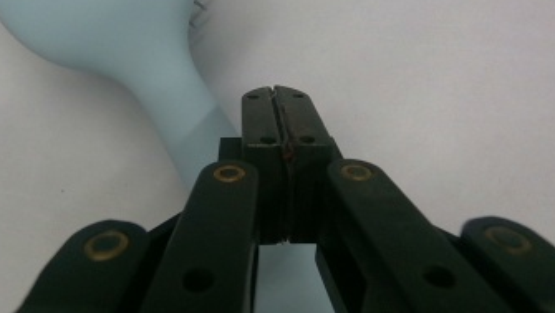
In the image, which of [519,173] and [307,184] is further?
[519,173]

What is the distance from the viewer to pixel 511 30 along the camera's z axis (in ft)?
0.456

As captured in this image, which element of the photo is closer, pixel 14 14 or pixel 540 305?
pixel 540 305

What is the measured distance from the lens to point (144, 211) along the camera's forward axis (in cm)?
13.2

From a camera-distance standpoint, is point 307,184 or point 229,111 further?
point 229,111

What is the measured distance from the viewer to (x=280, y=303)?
100mm

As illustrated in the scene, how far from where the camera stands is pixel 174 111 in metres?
0.097

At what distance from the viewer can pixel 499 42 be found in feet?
0.455

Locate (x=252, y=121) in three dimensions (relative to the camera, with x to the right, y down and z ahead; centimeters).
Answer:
(-0.7, -0.9, 9.2)

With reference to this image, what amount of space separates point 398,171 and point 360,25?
57 mm

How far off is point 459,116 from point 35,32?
0.469 ft

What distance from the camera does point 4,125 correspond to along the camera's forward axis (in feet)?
0.426

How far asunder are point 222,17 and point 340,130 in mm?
62

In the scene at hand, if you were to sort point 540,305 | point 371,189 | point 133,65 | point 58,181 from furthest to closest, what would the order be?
point 58,181 → point 133,65 → point 371,189 → point 540,305

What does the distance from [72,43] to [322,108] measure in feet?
0.280

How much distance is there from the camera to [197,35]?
5.25 inches

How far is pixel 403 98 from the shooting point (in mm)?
137

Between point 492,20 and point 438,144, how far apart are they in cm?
5.2

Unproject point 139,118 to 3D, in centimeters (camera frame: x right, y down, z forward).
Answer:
(-5.2, -1.4, 13.2)

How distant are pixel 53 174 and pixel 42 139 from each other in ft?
0.046

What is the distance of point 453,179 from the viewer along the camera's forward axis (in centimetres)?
13.8

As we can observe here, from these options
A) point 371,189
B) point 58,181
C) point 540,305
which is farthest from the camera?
point 58,181

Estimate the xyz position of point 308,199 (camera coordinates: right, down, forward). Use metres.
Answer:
(0.007, 0.010, 0.086)
